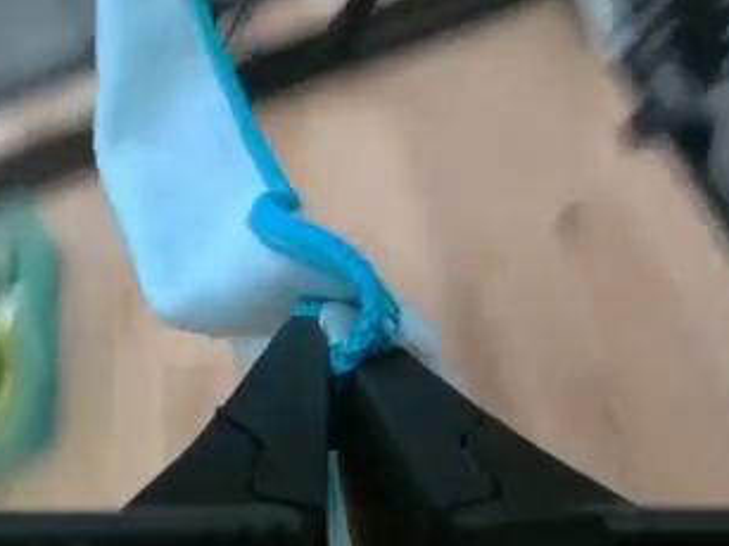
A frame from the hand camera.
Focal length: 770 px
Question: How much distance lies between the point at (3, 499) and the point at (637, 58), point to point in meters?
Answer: 0.631 meters

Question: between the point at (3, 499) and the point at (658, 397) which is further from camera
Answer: the point at (3, 499)

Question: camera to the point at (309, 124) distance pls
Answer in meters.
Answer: 0.738 meters

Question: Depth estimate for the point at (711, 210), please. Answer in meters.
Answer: 0.565 meters

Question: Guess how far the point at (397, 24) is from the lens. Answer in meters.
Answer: 0.760 meters

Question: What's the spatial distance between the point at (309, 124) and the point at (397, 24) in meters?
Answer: 0.135 meters

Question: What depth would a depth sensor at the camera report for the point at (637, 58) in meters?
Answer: 0.663 meters

